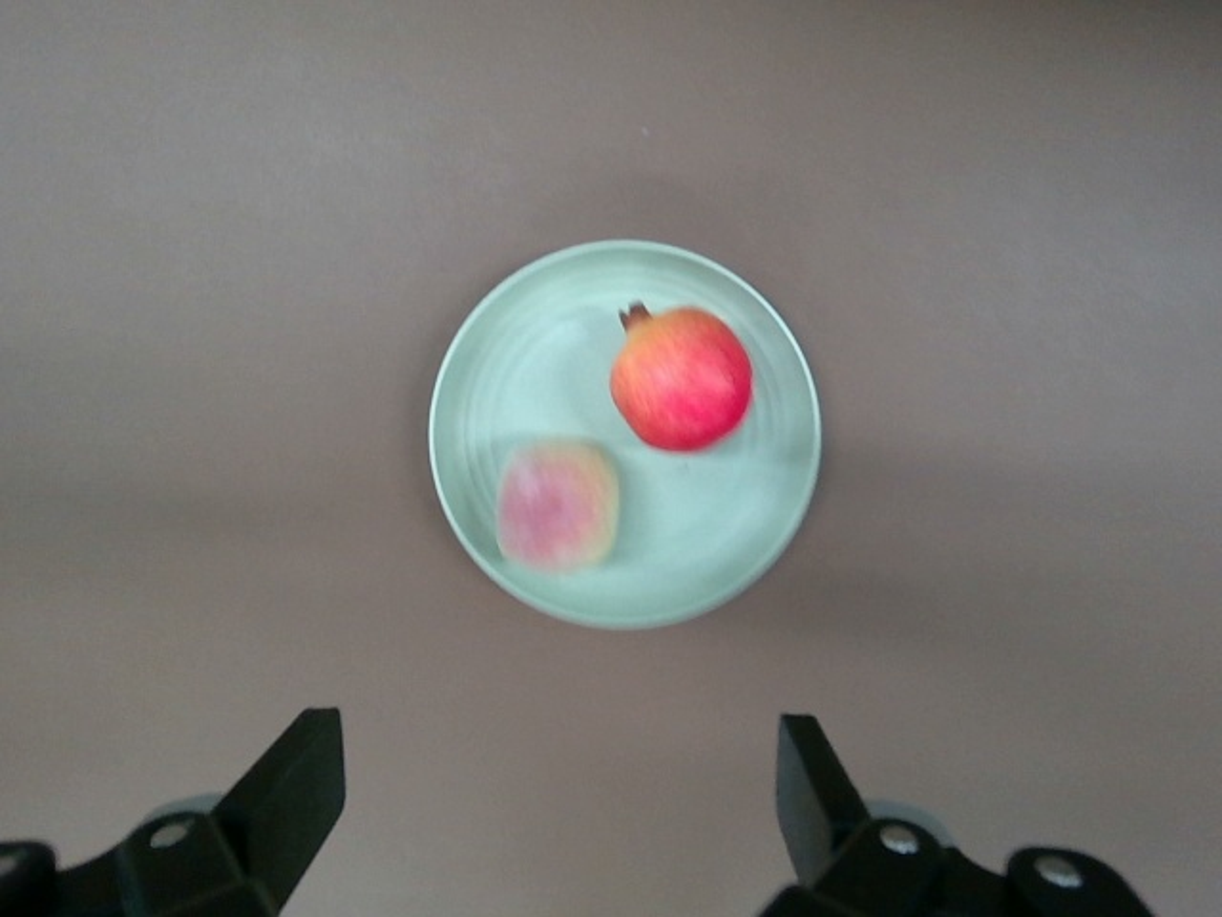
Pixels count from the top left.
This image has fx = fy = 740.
If you need the shorter item, which of the green plate at 711,516 or the red-and-yellow fruit at 680,373 should you not choose? -> the green plate
On a crowded shelf, which would be easier to squeeze into a gap, the red-and-yellow fruit at 680,373 or the green plate at 711,516? -> the red-and-yellow fruit
